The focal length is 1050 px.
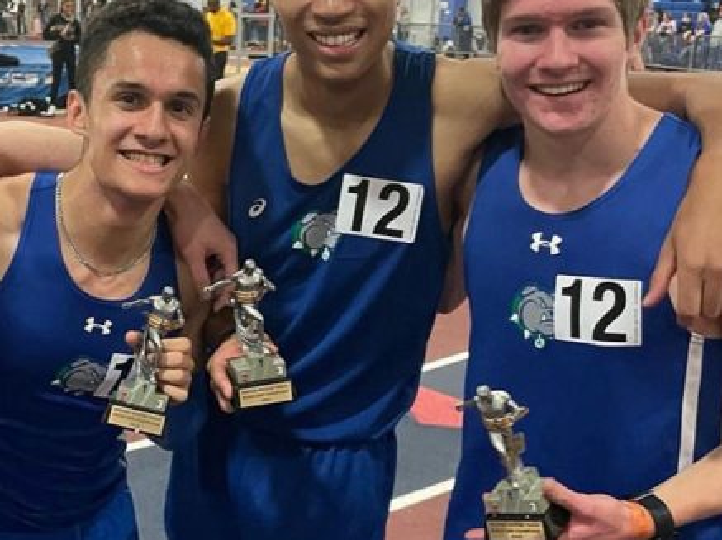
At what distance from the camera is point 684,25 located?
2592 cm

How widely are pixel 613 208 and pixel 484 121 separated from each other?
0.48 m

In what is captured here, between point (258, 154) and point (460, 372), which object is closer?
point (258, 154)

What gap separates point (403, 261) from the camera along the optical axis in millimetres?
2672

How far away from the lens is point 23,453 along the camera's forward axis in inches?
98.0

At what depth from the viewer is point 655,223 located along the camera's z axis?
7.34 feet

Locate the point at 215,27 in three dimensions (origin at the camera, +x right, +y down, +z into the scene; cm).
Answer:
(-268, -446, 1929)

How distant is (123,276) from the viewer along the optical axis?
2524 mm

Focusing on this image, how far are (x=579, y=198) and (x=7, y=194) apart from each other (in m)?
1.33

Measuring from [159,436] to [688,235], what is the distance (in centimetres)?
121

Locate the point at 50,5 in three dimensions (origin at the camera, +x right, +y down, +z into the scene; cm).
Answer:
(-967, -827, 3212)

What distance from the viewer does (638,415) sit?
2.28m

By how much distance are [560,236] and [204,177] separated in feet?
3.25

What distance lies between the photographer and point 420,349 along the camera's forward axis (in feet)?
9.39

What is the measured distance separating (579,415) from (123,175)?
3.70 feet

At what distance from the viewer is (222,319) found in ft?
9.02

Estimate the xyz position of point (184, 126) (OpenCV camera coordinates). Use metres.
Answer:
(-0.41, -0.34, 2.44)

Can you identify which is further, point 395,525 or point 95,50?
point 395,525

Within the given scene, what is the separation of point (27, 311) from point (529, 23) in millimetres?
1278

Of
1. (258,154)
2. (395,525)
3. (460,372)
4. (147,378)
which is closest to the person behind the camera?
(147,378)

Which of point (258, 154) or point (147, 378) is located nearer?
point (147, 378)

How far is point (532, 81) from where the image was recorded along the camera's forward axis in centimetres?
220

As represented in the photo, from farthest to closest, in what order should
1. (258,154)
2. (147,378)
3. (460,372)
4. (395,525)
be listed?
(460,372), (395,525), (258,154), (147,378)
